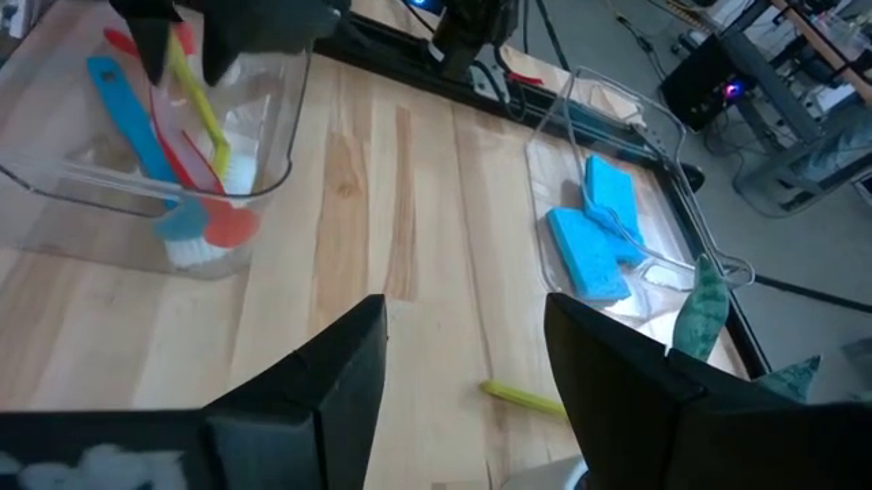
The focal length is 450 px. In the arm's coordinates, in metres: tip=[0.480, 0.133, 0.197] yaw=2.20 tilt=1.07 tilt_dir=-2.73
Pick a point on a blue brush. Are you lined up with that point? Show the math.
Blue brush: pixel (127, 109)
Going straight down, the gripper lands at: (320, 474)
Error right in the image: about -0.183 m
Error up in the image: about 0.224 m
Image right, in the arm's axes = (cos(yaw), sin(yaw)) = (cos(2.20), sin(2.20)) = (-0.589, 0.808)
Image up, in the arm's axes = (-sin(yaw), cos(yaw)) = (-0.808, -0.589)
Move = error right * image right + error up * image up = -0.183 * (-0.589, 0.808) + 0.224 * (-0.808, -0.589) = (-0.073, -0.280) m
Target = tip + move = (0.480, 0.133) + (-0.073, -0.280) = (0.407, -0.147) m
Distance to move = sqrt((-0.073)^2 + (-0.280)^2) = 0.289 m
Lined up (within 0.02 m)? 0.289 >= 0.02, so no
